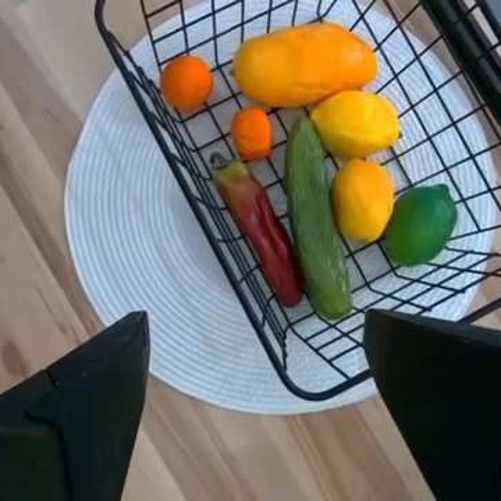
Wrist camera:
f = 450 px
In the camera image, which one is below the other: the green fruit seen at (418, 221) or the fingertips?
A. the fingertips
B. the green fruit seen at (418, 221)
A
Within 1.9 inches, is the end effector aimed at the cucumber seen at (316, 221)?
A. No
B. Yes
A
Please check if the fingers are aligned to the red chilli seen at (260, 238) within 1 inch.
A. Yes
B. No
B
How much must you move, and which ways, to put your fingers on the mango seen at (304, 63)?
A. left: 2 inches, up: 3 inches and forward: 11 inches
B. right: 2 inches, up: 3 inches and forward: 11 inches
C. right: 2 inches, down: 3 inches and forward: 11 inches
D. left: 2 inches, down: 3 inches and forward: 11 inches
B
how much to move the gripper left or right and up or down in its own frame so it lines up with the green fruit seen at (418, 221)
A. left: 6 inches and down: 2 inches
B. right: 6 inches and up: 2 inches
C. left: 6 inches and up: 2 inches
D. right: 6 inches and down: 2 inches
D
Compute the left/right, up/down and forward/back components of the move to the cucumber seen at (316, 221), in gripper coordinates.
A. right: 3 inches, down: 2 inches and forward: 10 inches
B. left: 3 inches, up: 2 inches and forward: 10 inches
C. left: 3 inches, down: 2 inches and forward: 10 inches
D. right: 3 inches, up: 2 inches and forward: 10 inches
A
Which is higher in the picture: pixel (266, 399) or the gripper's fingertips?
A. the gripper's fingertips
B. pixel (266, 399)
A
